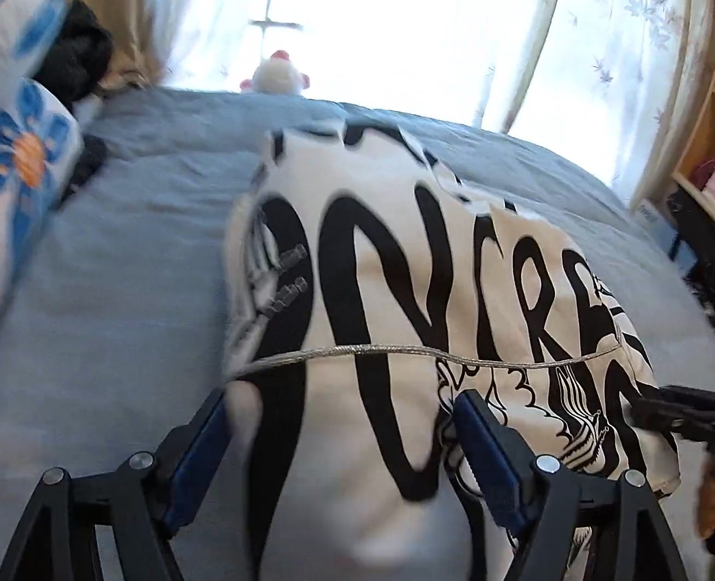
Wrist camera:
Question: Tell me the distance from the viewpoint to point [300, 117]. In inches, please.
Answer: Close to 27.2 inches.

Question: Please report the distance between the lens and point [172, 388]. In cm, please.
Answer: Its depth is about 26.0 centimeters.

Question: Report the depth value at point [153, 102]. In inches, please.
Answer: Estimated at 26.1 inches.

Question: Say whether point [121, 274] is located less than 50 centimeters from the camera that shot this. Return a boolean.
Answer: true

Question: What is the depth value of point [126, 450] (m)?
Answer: The camera is 0.213 meters from point [126, 450].

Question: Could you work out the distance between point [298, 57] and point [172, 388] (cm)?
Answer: About 92.8 centimeters apart.

